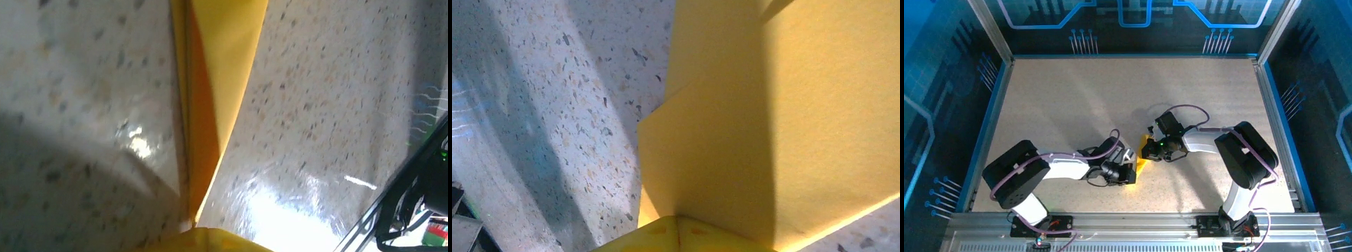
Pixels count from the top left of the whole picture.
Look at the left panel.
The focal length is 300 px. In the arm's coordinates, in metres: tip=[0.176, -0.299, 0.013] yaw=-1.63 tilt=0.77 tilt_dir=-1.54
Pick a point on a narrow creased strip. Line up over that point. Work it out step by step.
Narrow creased strip: at (226, 29)
Going straight down, the gripper lands at: (198, 239)
Gap right in the image ≈ 0.005 m
Gap up in the image ≈ 0.063 m
Image right, in the arm's axes = (cos(yaw), sin(yaw)) = (cos(-1.63), sin(-1.63)) = (-0.059, -0.998)
Image up, in the arm's axes = (-sin(yaw), cos(yaw)) = (0.998, -0.059)
Move = gap right × image right + gap up × image up = 0.005 × (-0.059, -0.998) + 0.063 × (0.998, -0.059) = (0.063, -0.009) m
Target = tip + move = (0.176, -0.299) + (0.063, -0.009) = (0.239, -0.308) m
Distance to move = √(0.063² + (-0.009)²) = 0.064 m
Lined up already (within 0.02 m)? 0.064 ≥ 0.02, so no
